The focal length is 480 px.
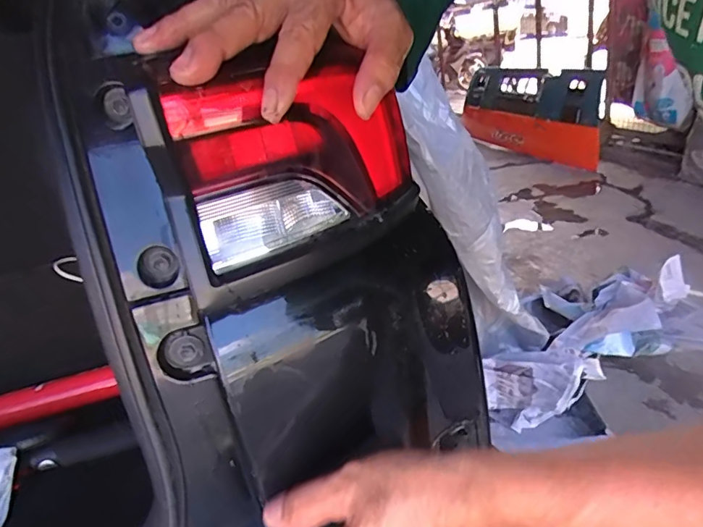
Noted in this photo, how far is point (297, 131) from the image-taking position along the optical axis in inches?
12.33

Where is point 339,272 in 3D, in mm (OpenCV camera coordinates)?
(-8, 6, 320)

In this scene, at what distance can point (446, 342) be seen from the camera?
1.208 ft

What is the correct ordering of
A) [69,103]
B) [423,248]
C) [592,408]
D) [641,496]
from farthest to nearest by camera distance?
[592,408] > [423,248] > [69,103] > [641,496]

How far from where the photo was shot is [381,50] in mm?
279

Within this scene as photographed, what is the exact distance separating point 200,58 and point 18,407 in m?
0.72

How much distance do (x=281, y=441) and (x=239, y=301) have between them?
12.4 cm

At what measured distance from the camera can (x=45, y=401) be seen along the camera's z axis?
0.73 m

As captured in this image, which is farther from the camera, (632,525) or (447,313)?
(447,313)

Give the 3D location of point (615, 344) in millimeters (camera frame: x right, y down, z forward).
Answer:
(822, 252, 1499)

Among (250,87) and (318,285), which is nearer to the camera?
(250,87)

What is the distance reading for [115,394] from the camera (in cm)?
73.4

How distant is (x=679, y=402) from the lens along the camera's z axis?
1450 mm

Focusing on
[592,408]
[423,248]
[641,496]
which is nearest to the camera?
[641,496]

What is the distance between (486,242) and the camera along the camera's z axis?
1.09 meters

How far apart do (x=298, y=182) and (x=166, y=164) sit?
0.275ft

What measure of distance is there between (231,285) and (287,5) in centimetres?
16.2

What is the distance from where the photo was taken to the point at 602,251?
7.976 feet

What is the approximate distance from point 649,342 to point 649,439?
155.3cm

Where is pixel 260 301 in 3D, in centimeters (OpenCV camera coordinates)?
(-5.6, 2.3, 29.3)

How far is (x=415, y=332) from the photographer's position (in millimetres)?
350

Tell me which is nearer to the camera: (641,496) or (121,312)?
(641,496)

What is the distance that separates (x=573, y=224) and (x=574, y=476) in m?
2.57
